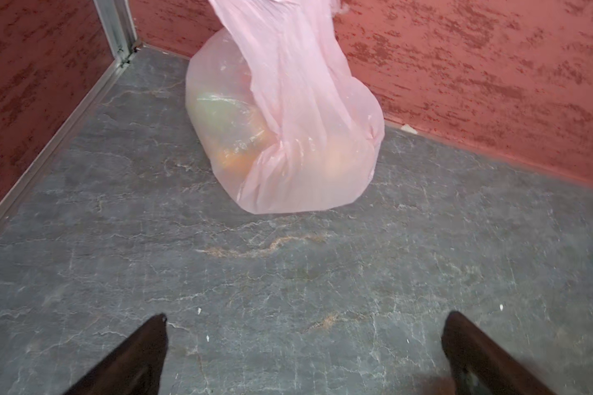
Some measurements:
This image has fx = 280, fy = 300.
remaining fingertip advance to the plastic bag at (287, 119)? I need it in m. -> 0.220 m
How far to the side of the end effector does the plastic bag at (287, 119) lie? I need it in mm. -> Left by 14 mm
